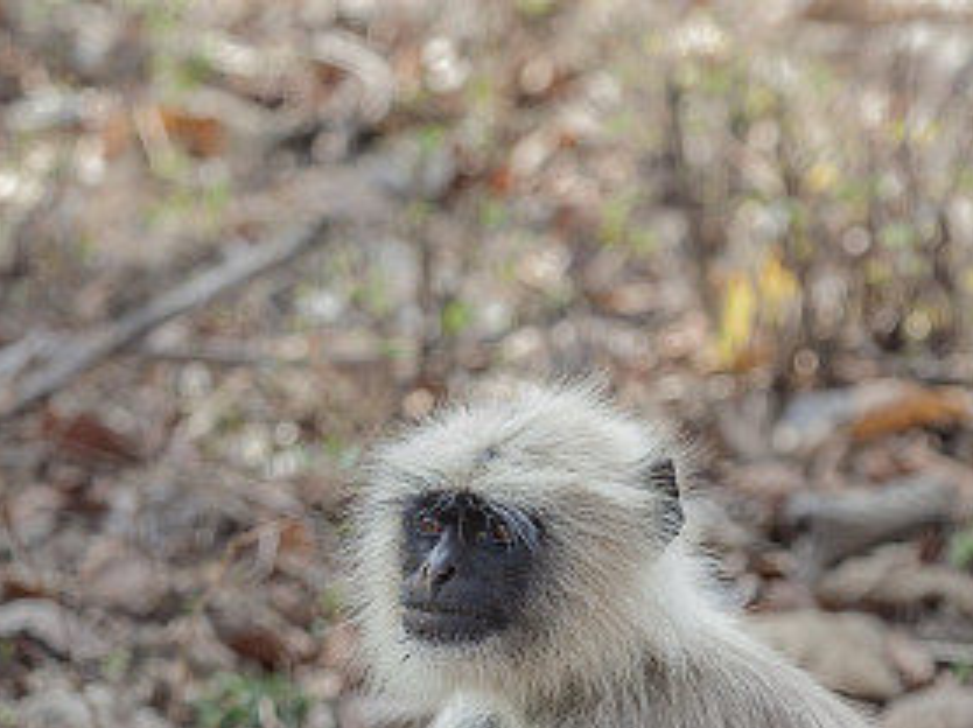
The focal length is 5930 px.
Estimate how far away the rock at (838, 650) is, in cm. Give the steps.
Edges: (771, 611), (901, 696)
True size ≈ 36.7 cm
Size in the image = sqrt((901 - 771)^2 + (696 - 611)^2) = 155 px
Depth = focal length * true size / size in the image = 5930 * 36.7 / 155 = 1404.1 cm
